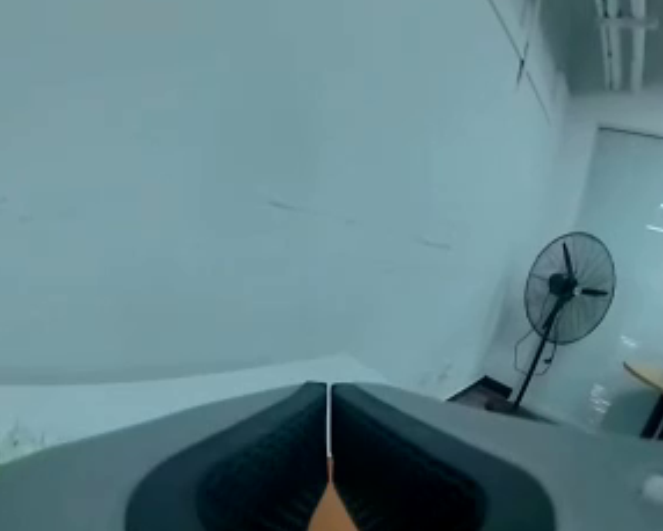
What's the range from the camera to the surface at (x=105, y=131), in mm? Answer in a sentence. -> The z-distance from the camera to the surface at (x=105, y=131) is 479 millimetres.
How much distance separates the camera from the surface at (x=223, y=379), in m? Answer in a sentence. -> The surface at (x=223, y=379) is at a depth of 0.597 metres.
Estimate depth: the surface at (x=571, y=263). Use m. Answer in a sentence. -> Along the camera's viewing axis, the surface at (x=571, y=263) is 2.053 metres out.
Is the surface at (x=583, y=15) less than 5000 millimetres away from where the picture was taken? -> Yep
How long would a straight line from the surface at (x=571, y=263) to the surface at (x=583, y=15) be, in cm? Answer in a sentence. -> Going straight from the surface at (x=571, y=263) to the surface at (x=583, y=15) covers 220.2 centimetres.
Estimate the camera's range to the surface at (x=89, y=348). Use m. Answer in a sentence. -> Relative to the camera, the surface at (x=89, y=348) sits at a depth of 0.574 metres.
